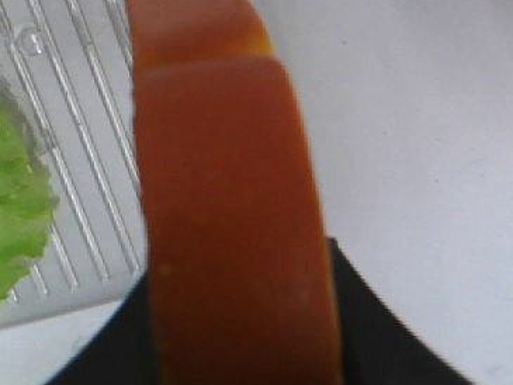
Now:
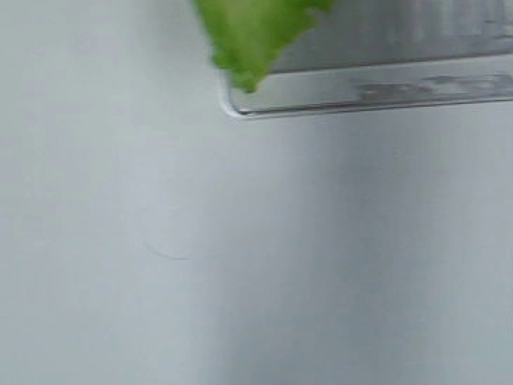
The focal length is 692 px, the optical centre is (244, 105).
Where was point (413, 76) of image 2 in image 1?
hidden
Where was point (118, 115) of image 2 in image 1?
out of view
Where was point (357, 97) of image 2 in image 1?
hidden
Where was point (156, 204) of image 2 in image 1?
out of view
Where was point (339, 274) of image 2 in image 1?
out of view
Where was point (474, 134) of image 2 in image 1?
hidden
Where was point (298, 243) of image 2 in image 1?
out of view
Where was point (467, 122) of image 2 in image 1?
hidden
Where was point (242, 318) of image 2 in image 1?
out of view
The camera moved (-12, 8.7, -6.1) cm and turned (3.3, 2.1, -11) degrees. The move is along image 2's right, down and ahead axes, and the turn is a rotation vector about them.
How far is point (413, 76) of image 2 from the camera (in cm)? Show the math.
Same point in image 1: hidden, so can't triangulate
Depth by eye ~ 29.7 cm
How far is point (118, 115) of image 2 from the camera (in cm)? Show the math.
Same point in image 1: out of view, so can't triangulate
Depth by eye ~ 30.5 cm
